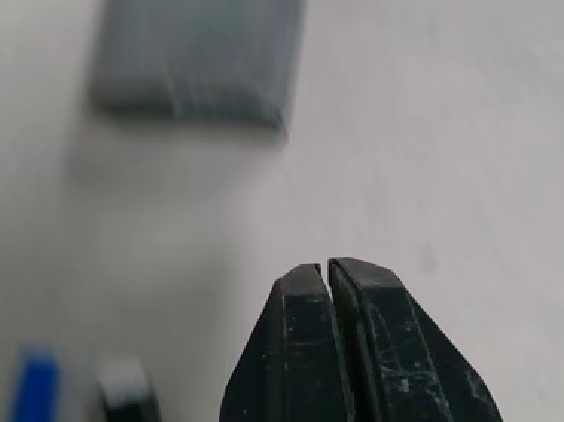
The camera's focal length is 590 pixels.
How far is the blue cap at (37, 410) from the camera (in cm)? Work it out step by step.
Real size: about 1.0 cm
Edge pixels: (13, 407), (53, 412)
Size in pixels = sqrt((53 - 13)^2 + (412 - 407)^2) = 40 px
Depth = focal length * real size / size in pixels = 590 * 1.0 / 40 = 14.8 cm
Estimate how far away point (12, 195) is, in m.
0.18
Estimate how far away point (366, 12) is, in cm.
17.7
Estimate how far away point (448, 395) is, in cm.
6.5
